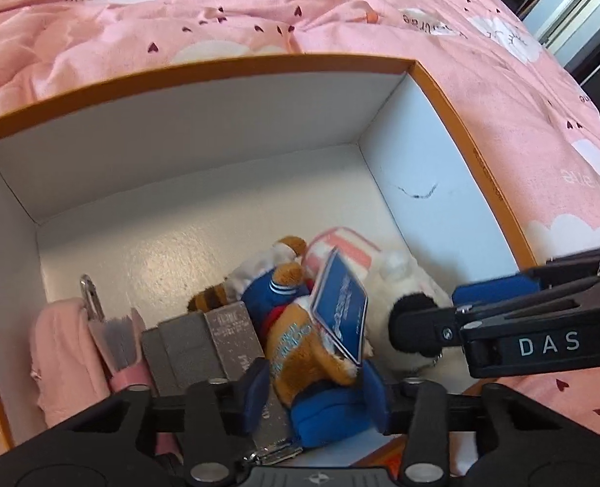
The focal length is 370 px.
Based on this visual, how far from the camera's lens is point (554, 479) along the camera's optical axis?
0.044 meters

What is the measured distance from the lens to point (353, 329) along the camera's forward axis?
164mm

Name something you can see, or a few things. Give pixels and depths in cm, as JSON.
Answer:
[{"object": "white plush", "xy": [403, 290], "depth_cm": 18.6}, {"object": "brown plush", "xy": [302, 344], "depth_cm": 16.6}, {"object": "grey block", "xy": [199, 349], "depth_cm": 16.1}, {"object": "pink bed cover", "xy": [72, 51], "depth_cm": 26.0}, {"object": "orange box", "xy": [470, 146], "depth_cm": 22.6}, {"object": "blue tag", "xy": [341, 315], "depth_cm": 16.6}]

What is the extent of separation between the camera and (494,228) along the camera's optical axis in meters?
0.226

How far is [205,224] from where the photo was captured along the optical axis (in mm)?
263

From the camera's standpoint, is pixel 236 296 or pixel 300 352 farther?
pixel 236 296

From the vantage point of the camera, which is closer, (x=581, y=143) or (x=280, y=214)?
(x=280, y=214)

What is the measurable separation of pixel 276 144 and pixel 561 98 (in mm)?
708

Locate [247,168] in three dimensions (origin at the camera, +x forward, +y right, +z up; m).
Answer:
(0.294, -0.043, 0.062)

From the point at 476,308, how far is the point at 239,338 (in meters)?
0.119

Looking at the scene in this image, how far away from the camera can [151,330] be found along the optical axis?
0.158 m

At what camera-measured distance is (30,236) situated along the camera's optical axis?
0.204 meters

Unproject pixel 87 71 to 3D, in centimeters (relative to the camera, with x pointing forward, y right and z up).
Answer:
(25.3, -18.5, 15.5)

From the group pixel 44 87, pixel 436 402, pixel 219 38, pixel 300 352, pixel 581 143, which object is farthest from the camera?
pixel 581 143

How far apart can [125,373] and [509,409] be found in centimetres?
14.9

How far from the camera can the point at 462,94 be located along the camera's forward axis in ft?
1.005

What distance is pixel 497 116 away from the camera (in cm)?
30.0

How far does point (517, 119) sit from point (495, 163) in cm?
6.8
